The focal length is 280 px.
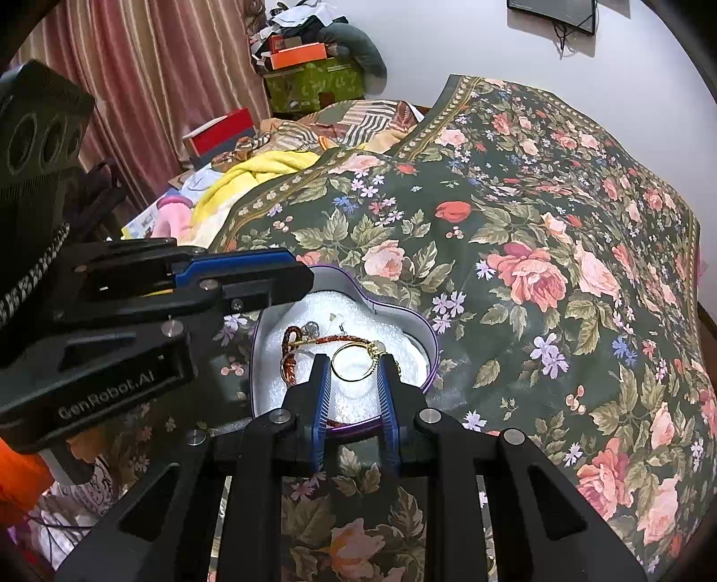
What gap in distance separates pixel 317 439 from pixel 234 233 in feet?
0.73

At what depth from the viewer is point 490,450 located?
6.3 centimetres

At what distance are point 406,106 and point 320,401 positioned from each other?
39.33 inches

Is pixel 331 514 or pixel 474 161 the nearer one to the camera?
pixel 331 514

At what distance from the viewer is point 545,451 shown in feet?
0.37

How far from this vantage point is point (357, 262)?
0.21 meters

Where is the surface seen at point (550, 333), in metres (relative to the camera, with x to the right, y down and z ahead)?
(0.121, 0.023, 0.134)

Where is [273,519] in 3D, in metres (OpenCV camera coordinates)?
(-0.017, 0.051, 0.046)

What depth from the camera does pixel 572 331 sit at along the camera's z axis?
0.433 feet

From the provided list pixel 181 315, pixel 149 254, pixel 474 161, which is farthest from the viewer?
pixel 474 161

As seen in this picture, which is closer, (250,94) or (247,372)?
(247,372)

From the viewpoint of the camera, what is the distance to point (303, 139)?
71.5 cm

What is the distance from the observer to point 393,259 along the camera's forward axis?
0.665 feet

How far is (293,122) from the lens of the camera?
81.1 cm

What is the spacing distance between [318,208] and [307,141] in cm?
61.3

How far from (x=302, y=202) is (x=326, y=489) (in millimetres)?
234

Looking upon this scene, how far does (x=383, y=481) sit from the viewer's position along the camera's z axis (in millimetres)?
122
